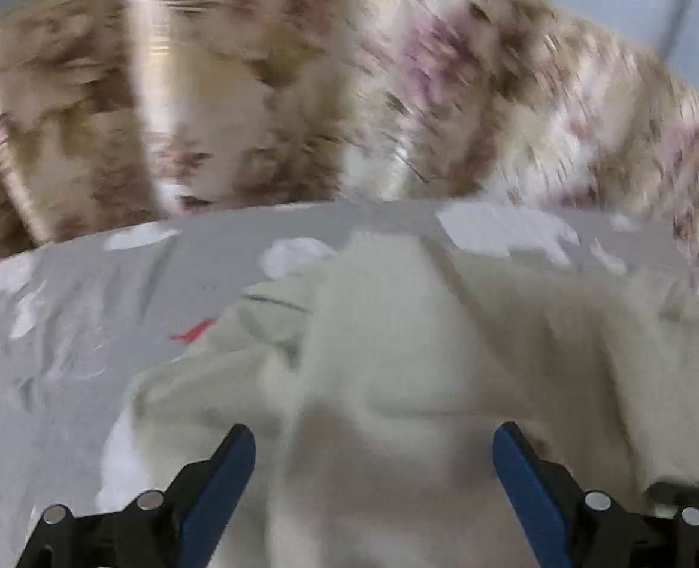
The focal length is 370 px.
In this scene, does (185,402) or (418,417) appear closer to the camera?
(418,417)

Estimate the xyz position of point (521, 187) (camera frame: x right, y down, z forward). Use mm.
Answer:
(257, -152, 506)

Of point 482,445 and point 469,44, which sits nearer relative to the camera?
point 482,445

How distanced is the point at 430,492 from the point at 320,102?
0.403 metres

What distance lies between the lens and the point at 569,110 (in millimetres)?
394

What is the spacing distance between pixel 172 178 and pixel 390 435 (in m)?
0.296

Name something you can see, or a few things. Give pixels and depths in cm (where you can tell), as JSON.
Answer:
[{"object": "floral curtain", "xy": [252, 82], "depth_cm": 29.8}, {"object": "large white garment", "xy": [432, 352]}]

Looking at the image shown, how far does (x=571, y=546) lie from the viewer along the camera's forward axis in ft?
0.172

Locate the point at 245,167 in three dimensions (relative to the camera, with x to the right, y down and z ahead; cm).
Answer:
(-10.5, -11.8, 34.9)

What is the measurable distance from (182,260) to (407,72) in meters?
0.285

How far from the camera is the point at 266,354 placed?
198mm

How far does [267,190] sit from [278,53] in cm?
15.5

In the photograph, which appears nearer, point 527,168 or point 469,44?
point 469,44

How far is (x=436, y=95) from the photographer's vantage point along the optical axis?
0.343 meters

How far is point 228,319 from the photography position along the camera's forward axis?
0.220m

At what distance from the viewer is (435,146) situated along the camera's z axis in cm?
39.5

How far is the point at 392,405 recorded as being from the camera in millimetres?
139

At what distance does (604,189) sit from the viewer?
1.501 ft
